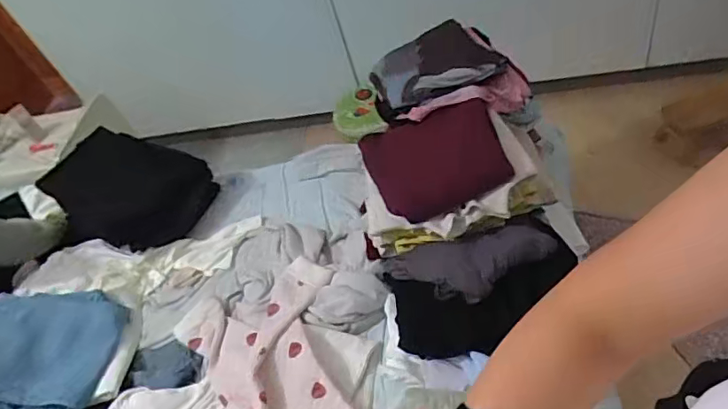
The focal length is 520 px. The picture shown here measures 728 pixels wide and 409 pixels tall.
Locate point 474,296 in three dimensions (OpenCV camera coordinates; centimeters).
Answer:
(20.4, 16.8, 92.4)

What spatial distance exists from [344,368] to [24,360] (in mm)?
646

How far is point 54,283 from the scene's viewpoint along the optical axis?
1291mm

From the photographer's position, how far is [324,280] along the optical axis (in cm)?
117.2

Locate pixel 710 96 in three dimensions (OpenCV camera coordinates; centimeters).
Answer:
(110.2, -34.5, 153.4)

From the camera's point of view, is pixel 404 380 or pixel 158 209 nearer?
pixel 404 380

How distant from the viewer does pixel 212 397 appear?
110.1cm

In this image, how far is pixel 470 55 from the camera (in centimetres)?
106.3

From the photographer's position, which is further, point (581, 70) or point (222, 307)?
point (581, 70)

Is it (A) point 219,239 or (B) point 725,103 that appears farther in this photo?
(B) point 725,103

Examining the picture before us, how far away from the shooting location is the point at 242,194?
1464 mm

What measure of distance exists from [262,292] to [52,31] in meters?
1.249

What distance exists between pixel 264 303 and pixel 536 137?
2.468 feet

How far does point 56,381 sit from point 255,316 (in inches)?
15.71

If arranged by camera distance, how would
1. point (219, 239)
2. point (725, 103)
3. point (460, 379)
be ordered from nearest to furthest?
point (460, 379) < point (219, 239) < point (725, 103)

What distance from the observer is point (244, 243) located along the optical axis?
4.386 feet

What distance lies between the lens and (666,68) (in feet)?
5.065

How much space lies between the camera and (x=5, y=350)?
3.681ft

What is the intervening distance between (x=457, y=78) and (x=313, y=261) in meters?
0.538

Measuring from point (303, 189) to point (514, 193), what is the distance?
0.625m

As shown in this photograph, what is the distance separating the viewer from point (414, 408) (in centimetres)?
84.5

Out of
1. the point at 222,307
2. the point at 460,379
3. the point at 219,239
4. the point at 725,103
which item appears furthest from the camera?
the point at 725,103

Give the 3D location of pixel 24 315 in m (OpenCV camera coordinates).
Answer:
(-0.713, 0.239, 1.191)
